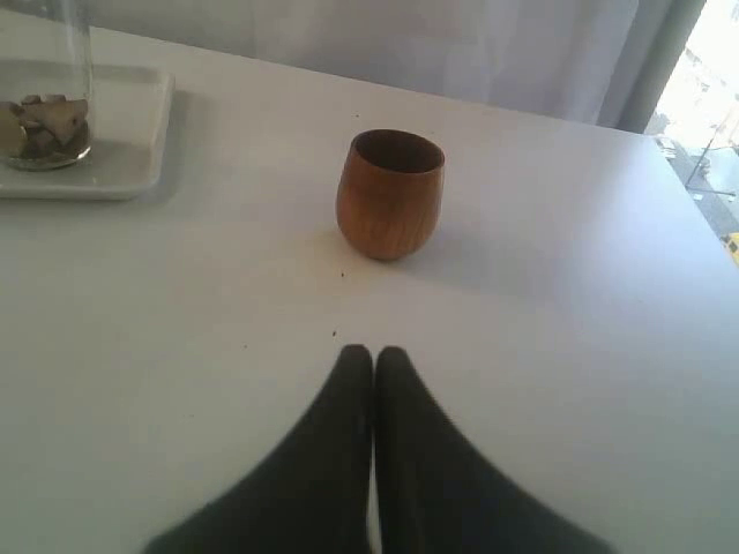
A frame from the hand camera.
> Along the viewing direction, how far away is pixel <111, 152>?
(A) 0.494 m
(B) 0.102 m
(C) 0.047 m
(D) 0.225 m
(A)
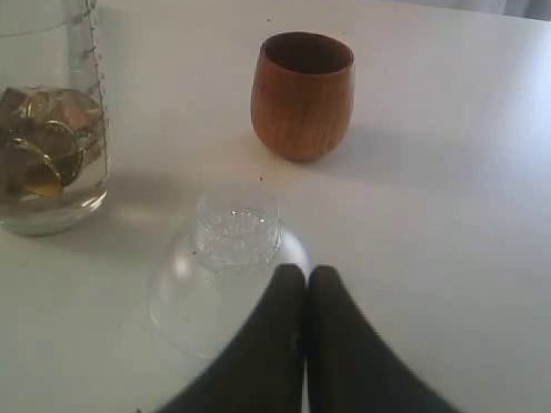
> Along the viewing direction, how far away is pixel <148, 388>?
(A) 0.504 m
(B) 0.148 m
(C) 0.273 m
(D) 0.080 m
(C)
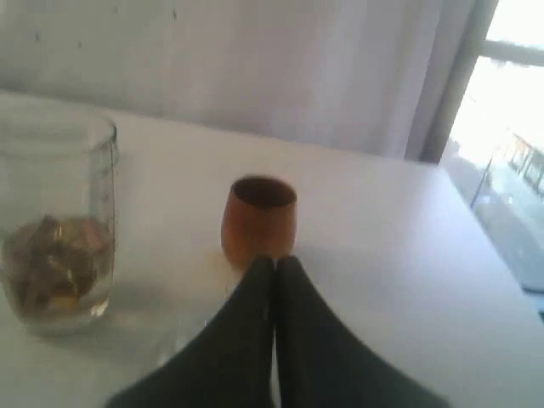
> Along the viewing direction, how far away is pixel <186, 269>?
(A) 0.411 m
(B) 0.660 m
(A)
